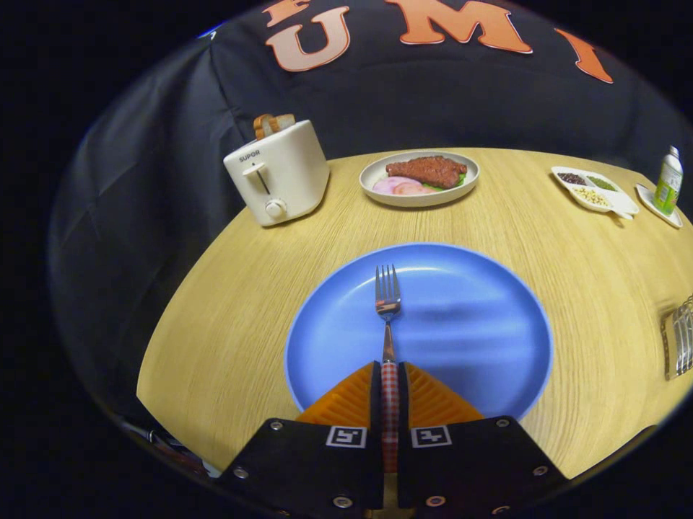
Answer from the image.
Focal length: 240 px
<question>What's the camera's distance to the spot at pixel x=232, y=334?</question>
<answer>264mm</answer>
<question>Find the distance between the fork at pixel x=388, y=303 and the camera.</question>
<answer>204mm</answer>
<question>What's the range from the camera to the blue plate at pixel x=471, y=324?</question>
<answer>174mm</answer>
